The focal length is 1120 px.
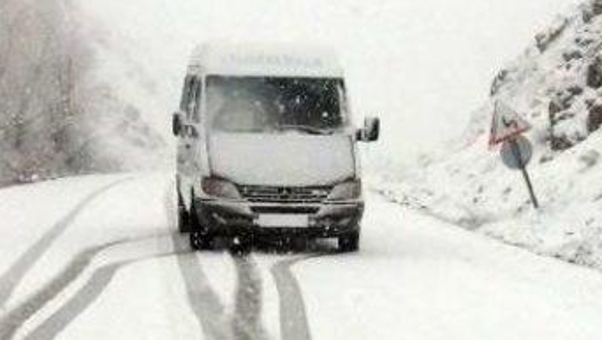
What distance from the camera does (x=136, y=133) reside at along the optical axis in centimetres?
5202

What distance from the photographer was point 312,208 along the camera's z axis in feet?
41.7

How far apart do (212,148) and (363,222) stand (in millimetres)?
5175

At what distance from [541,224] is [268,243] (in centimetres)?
458

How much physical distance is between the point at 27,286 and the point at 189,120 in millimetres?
4662

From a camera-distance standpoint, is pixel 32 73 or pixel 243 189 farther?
pixel 32 73

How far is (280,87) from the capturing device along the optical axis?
13.7 meters

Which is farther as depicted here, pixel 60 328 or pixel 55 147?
pixel 55 147

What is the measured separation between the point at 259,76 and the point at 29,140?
24.5 meters

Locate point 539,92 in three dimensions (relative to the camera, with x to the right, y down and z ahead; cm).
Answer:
(514, -167, 2456)

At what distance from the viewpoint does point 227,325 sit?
28.3 feet

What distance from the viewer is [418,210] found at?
21.2m

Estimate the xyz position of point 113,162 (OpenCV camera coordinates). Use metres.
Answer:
(-7.73, -0.29, 45.83)

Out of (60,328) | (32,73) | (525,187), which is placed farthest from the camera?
(32,73)

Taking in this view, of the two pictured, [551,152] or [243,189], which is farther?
[551,152]

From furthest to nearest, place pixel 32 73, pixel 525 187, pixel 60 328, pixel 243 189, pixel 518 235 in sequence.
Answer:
pixel 32 73, pixel 525 187, pixel 518 235, pixel 243 189, pixel 60 328

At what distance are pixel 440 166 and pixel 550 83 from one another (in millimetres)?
3326

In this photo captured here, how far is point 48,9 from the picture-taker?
47267 millimetres

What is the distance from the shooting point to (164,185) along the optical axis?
24925 millimetres

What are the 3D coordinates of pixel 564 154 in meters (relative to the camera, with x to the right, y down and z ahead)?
(4.60, -0.27, 19.92)

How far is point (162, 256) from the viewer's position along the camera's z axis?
12323 millimetres

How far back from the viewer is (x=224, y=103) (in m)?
13.4

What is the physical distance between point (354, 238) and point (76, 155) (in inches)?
1124
